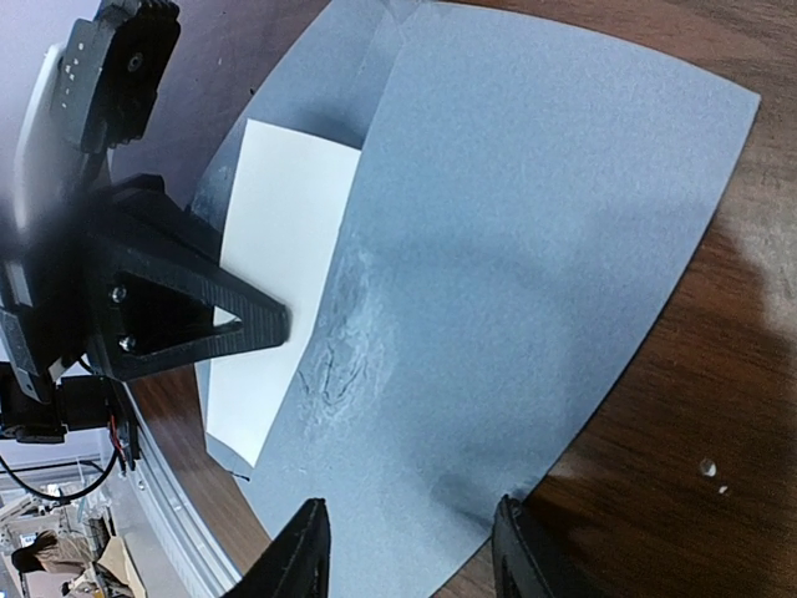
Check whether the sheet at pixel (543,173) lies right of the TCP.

Yes

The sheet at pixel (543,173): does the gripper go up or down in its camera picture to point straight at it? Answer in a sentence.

In my own camera frame, to point at the sheet at pixel (543,173) I have to go up.

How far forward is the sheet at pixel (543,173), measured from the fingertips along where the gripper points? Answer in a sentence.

The remaining forward travel before the fingers are even with the sheet at pixel (543,173) is 2.7cm.

